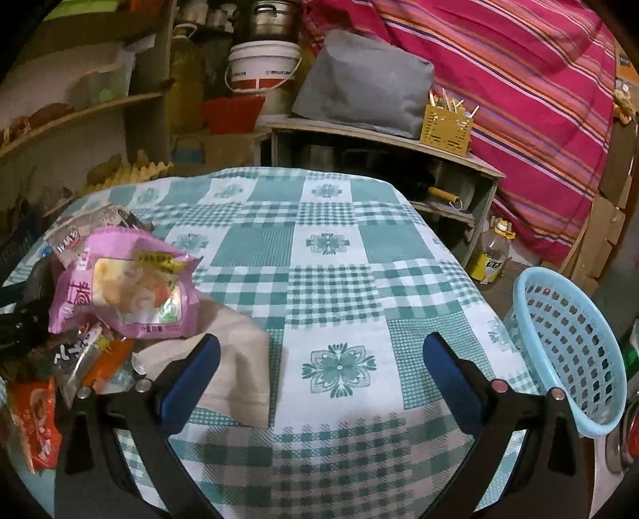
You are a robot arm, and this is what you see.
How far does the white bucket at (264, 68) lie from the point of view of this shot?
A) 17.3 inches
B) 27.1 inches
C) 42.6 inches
B
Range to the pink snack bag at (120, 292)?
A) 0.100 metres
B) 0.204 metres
A
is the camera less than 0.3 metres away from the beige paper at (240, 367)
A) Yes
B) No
A
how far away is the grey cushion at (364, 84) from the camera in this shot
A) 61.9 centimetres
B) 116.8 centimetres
A
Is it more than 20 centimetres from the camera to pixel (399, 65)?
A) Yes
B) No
A
